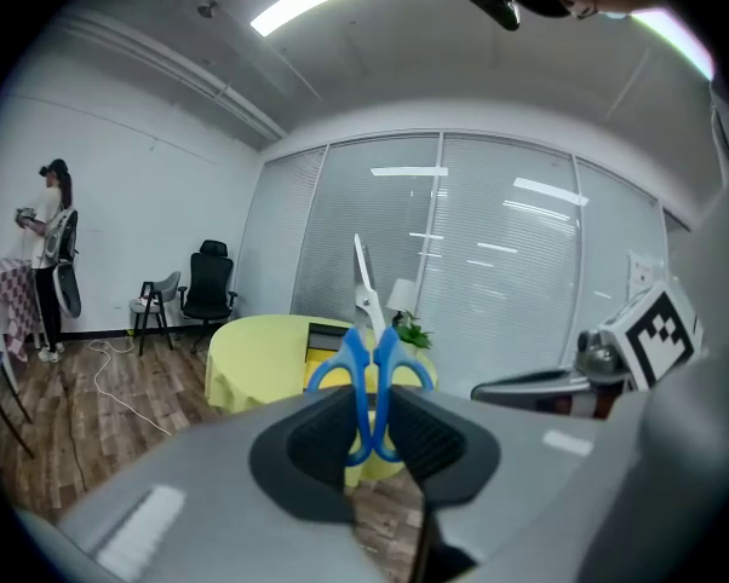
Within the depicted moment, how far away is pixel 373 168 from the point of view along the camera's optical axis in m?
1.38

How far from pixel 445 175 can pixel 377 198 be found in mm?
542

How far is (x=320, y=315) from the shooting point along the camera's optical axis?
1.52m

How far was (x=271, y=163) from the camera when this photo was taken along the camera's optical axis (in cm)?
193.3

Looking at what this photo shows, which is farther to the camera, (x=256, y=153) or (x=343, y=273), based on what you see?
(x=256, y=153)

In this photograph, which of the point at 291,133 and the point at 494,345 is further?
the point at 291,133

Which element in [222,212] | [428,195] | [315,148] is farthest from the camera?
[222,212]

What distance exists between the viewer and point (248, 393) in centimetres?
36.1

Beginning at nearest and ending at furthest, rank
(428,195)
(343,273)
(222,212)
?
(428,195) < (343,273) < (222,212)

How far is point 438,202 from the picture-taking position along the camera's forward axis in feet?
3.82

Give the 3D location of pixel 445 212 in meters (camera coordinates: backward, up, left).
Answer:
(-1.148, 0.551, -0.555)

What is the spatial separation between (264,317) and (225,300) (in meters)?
1.50

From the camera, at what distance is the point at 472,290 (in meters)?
1.07

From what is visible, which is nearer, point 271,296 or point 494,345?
point 494,345

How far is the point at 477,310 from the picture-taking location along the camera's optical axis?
1.05m

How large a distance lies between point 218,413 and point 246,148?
119.73 inches

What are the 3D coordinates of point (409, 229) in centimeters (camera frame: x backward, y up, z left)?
(-124.5, 44.6, -32.3)

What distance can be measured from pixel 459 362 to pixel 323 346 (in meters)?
0.94

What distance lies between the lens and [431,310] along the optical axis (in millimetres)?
1170

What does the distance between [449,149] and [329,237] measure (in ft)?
3.97

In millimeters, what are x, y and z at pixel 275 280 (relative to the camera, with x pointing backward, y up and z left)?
(-1749, 119, 904)

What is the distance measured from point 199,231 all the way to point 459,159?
2.76 m

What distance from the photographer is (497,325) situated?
99.9 centimetres
